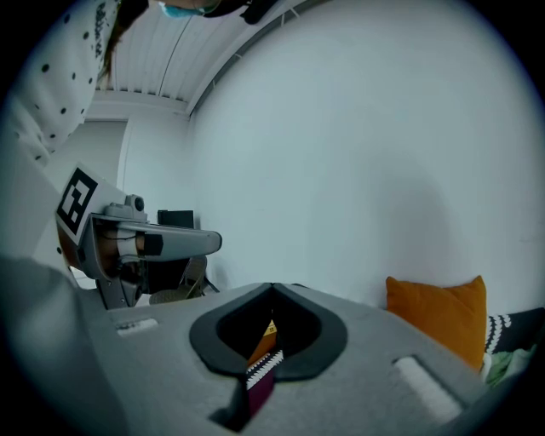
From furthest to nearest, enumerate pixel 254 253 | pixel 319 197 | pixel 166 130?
pixel 166 130 > pixel 254 253 > pixel 319 197

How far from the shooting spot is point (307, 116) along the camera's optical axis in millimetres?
478

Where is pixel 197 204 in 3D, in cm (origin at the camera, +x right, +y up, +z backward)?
(-93.3, 17.6, -145.0)

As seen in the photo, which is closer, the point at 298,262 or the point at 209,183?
the point at 298,262

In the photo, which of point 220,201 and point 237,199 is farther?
point 220,201

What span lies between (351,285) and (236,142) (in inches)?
42.43

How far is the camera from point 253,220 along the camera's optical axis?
761mm

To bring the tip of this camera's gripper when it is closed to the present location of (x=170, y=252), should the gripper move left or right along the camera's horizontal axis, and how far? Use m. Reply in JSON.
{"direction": "left", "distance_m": 0.083}

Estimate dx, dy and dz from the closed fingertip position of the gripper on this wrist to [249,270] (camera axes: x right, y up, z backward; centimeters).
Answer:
(-15.4, -29.0, -71.6)

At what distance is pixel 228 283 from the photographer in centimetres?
106.4

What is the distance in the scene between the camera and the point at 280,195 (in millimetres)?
615

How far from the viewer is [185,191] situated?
1.74 metres

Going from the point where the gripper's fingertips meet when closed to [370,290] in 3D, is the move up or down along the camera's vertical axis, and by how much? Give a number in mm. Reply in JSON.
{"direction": "down", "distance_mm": 205}

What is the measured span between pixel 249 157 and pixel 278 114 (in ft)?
0.99

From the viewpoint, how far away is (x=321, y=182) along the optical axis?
1.564 feet

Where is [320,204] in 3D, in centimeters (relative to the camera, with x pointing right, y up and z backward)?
(18.3, 5.6, -48.8)

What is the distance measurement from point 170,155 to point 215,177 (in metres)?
1.25

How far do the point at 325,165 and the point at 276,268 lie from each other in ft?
1.79

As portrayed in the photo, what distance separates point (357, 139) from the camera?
0.37 meters

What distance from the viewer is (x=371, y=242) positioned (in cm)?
36.9

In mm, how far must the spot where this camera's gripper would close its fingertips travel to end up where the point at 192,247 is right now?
76

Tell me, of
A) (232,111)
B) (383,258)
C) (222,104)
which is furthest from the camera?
(222,104)

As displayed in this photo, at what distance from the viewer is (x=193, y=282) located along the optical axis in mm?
905

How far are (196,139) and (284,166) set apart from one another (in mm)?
1698

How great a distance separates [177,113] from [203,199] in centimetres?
172.7

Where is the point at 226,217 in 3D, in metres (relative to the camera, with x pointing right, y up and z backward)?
(-0.378, 0.012, -0.984)

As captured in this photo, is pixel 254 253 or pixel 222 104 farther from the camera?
pixel 222 104
